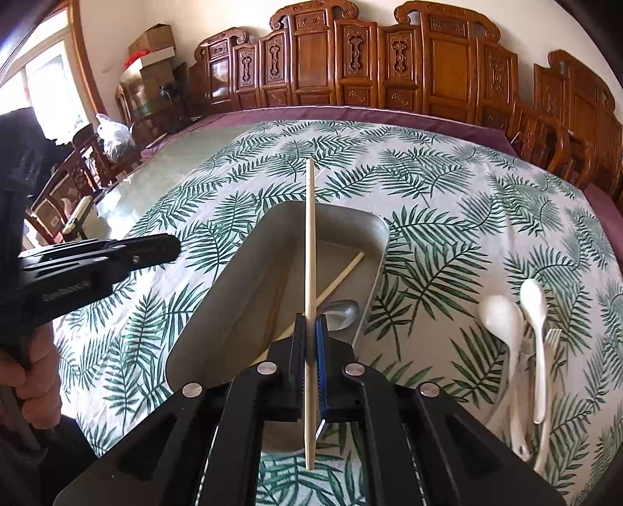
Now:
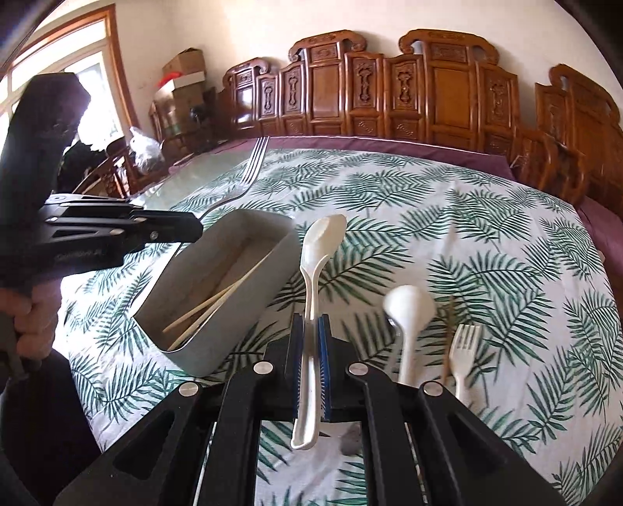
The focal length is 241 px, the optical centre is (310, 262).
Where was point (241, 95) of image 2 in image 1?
[216, 67]
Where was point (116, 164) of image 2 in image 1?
[84, 155]
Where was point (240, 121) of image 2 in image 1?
[214, 95]
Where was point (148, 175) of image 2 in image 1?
[119, 162]
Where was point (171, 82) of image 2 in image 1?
[139, 61]
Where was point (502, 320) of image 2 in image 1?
[563, 316]
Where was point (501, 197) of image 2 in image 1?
[530, 183]
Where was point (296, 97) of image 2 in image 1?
[278, 66]
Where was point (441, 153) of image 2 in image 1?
[442, 125]
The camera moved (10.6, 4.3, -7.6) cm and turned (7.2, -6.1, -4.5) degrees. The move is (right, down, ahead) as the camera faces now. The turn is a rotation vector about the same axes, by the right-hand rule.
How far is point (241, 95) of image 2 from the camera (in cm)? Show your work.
Match in image 1: (216, 67)
Lens distortion: too large to triangulate
Estimated depth ≈ 146.0 cm
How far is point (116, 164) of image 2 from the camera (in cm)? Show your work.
Match in image 1: (84, 155)
Lens distortion: too large to triangulate
Estimated depth ≈ 107.9 cm
